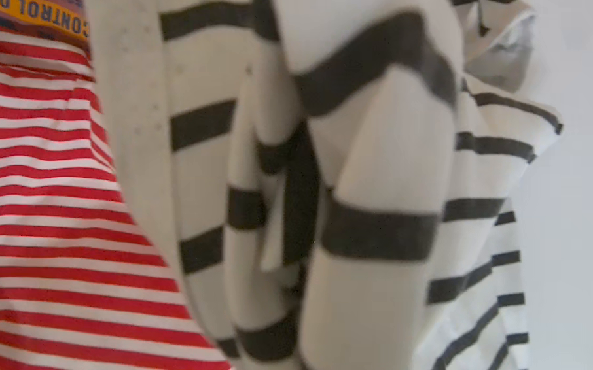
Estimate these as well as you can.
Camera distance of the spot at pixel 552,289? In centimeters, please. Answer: 24.1 cm
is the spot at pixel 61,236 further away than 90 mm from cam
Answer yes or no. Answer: yes
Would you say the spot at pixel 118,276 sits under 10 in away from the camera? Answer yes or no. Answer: yes
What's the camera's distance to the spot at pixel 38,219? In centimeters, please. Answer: 21.3 cm
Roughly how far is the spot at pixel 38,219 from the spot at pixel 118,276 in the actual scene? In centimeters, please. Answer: 4.7 cm
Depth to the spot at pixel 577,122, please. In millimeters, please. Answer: 233 mm
